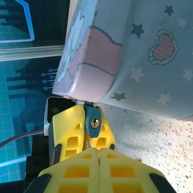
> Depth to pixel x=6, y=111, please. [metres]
0.721
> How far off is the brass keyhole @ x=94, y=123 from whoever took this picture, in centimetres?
13.6
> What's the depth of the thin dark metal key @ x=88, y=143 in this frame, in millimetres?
146
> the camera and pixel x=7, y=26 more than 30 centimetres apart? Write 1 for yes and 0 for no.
1
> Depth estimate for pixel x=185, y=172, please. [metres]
0.167
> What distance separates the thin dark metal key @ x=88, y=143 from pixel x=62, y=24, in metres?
0.656
